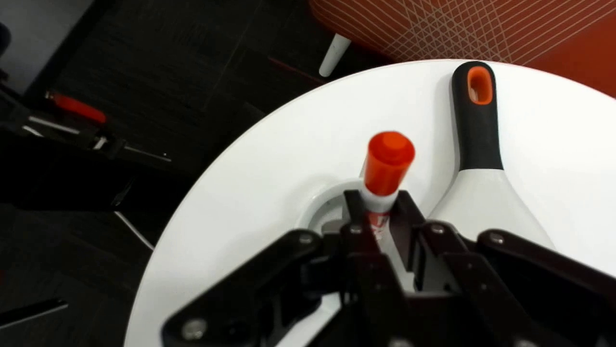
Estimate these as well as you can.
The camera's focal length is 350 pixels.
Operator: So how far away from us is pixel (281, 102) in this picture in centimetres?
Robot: 110.4
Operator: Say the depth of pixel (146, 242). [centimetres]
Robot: 95.6
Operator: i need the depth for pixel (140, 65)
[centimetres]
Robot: 112.8
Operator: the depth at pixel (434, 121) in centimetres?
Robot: 34.4
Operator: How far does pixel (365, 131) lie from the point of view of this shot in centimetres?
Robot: 34.0
